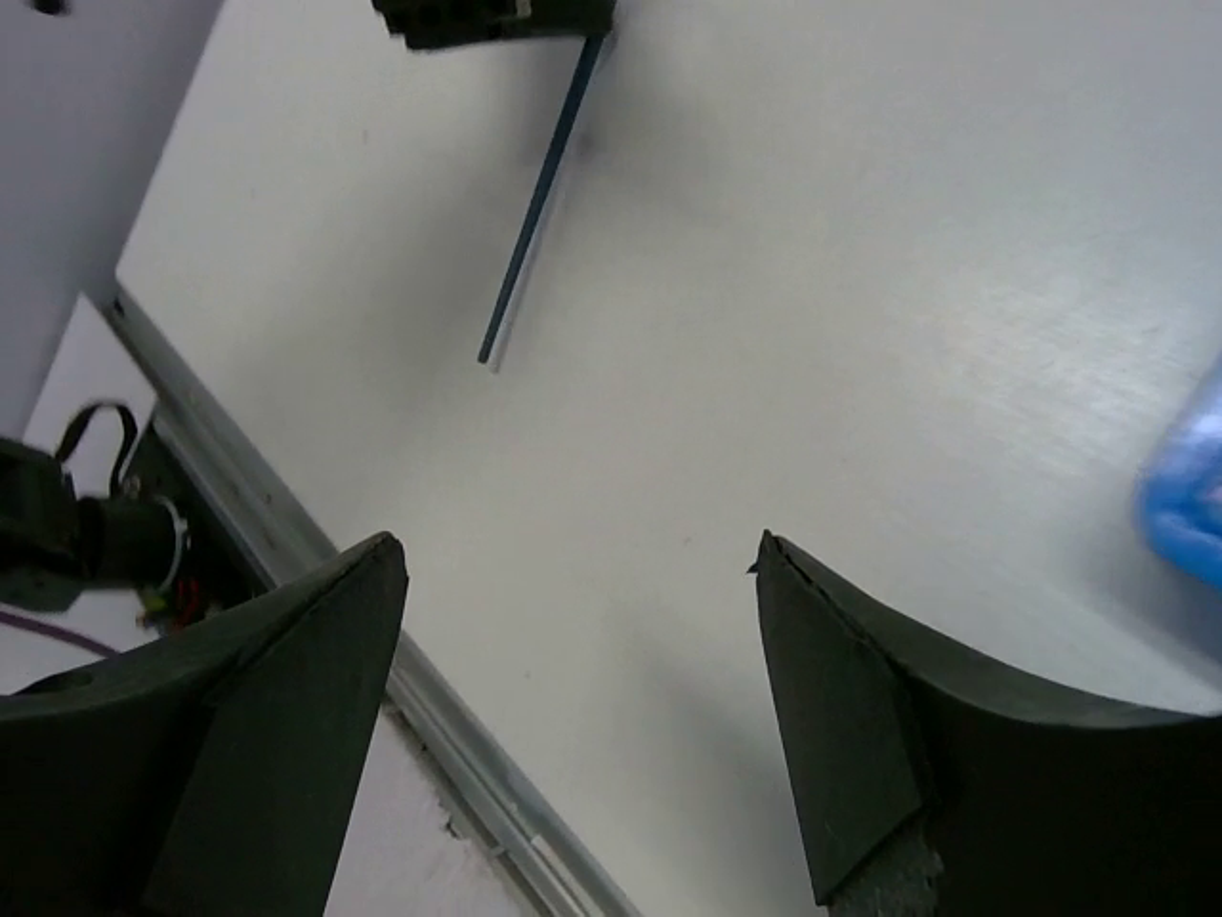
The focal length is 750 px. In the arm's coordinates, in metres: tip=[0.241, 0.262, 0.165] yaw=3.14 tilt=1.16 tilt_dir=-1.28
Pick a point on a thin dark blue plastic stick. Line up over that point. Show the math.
Thin dark blue plastic stick: at (592, 46)
Going straight down, the gripper lands at: (821, 578)
Gap right in the image ≈ -0.097 m
Gap up in the image ≈ 0.260 m
Image right, in the arm's axes = (cos(yaw), sin(yaw)) = (cos(3.14), sin(3.14)) = (-1.000, 0.002)
Image up, in the arm's axes = (-sin(yaw), cos(yaw)) = (-0.002, -1.000)
Move = gap right × image right + gap up × image up = -0.097 × (-1.000, 0.002) + 0.260 × (-0.002, -1.000) = (0.096, -0.260) m
New position = tip + move = (0.241, 0.262) + (0.096, -0.260) = (0.337, 0.002) m
Distance to move = √(0.096² + (-0.260)²) = 0.277 m
Lined up already (within 0.02 m)? 0.277 ≥ 0.02, so no
